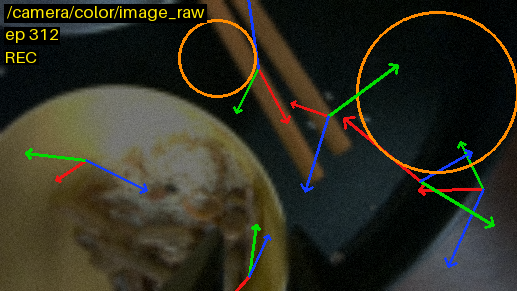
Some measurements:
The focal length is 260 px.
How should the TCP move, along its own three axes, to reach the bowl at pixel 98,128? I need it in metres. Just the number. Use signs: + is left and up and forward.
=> [0.071, 0.028, 0.037]
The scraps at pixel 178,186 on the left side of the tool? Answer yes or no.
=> Yes.
